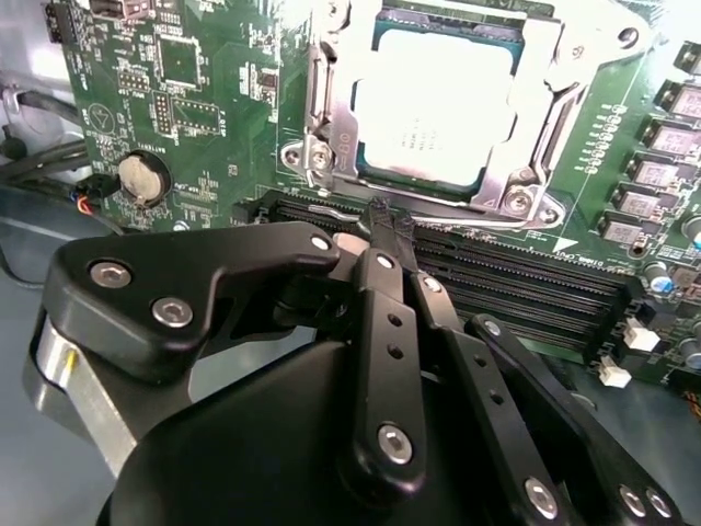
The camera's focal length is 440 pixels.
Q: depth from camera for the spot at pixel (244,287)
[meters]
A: 0.093 m.
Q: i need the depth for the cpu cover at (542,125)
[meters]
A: 0.129 m.
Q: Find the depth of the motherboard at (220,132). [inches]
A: 6.5 in.
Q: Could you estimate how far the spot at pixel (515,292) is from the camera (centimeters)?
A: 16.8 cm.
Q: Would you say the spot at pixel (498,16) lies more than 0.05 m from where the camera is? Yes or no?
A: Yes.
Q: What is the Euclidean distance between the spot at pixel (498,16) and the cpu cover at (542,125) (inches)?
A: 1.3 in.
